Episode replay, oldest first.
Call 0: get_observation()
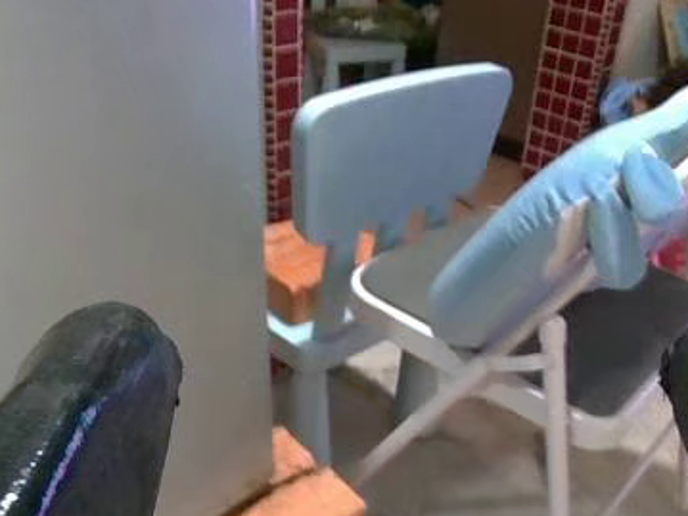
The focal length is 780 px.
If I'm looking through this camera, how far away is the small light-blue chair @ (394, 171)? About 0.981 m
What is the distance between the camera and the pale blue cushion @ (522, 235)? About 0.694 m
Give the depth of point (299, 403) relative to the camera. About 1.084 m
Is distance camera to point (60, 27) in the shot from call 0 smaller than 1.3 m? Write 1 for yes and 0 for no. 1
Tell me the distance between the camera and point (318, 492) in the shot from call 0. About 0.925 m
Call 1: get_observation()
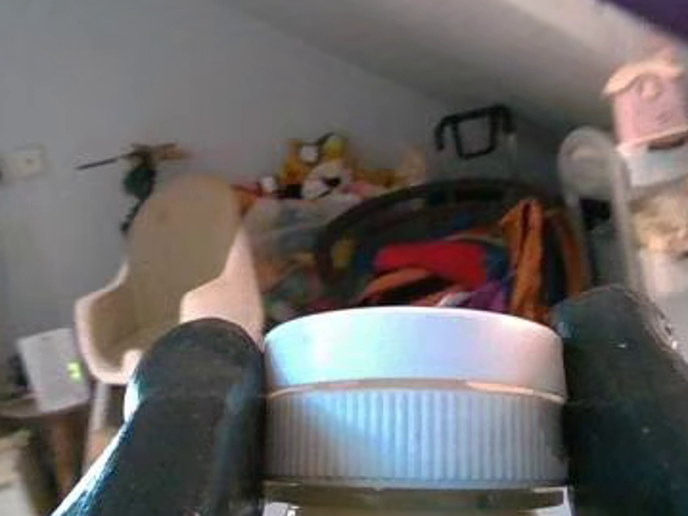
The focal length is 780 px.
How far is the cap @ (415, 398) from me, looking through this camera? About 0.080 m
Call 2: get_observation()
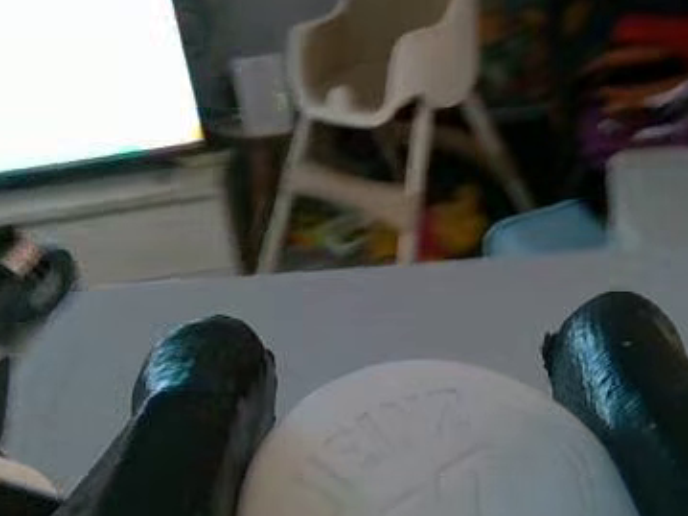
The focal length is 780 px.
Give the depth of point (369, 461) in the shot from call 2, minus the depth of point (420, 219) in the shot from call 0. -1.004 m
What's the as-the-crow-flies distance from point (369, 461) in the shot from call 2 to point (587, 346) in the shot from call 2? About 0.030 m
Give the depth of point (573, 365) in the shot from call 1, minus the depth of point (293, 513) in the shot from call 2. 0.020 m
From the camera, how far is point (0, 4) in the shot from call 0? About 0.526 m
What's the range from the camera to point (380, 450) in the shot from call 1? About 0.079 m
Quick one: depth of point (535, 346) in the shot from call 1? About 0.085 m
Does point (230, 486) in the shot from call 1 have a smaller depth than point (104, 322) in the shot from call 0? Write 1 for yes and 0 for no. 1
